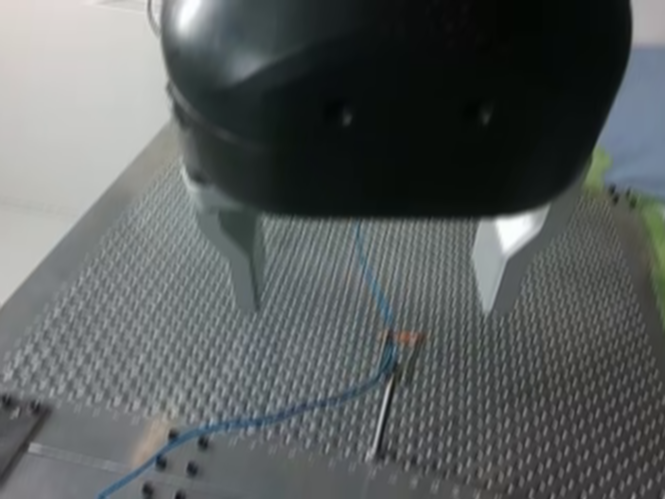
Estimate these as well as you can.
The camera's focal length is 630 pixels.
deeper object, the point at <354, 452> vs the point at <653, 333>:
The point at <653, 333>
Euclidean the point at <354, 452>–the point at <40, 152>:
160.5 centimeters
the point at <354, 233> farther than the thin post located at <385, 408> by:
34.6 centimeters
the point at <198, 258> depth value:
83.7 centimeters
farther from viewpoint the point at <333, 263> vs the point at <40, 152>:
The point at <40, 152>
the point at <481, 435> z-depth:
65.1 centimeters
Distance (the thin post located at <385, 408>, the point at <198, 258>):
37.2 centimeters
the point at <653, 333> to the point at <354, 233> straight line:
41.3 centimeters
